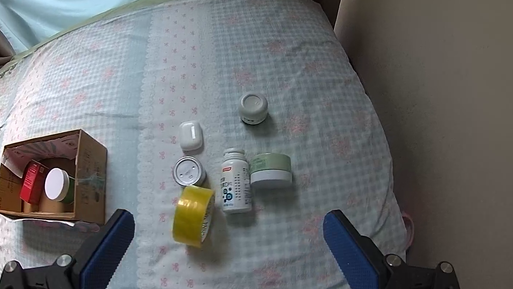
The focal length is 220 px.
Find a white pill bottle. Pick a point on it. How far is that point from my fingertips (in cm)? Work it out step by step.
Where the fingertips would meet: at (228, 210), depth ≈ 12.9 cm
White pill bottle: at (236, 182), depth ≈ 35.4 cm
Forward = object depth - fingertip depth = 35.4 - 12.9 = 22.5 cm
Right of the fingertips ≈ 1.5 cm
Down from the fingertips ≈ 1.6 cm
Total distance = √(forward² + right² + down²) = √(22.5² + 1.5² + 1.6²) = 22.6 cm
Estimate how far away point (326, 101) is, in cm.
43.1
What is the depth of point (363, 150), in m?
0.39
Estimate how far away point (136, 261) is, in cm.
35.4
